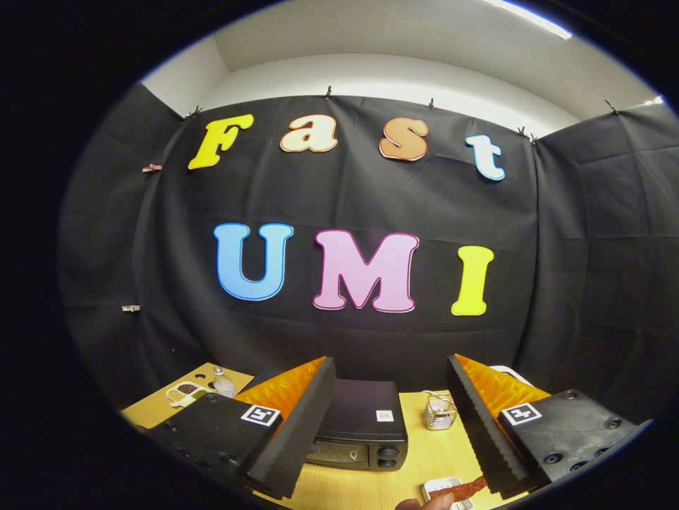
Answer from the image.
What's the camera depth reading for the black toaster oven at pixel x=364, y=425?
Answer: 295 mm
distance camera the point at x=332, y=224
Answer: 815 mm
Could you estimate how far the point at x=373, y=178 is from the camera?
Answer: 814 mm
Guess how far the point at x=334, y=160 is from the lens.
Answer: 833 mm
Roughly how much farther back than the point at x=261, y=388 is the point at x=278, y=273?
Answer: 722 mm
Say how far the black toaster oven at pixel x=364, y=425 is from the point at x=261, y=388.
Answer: 334 mm
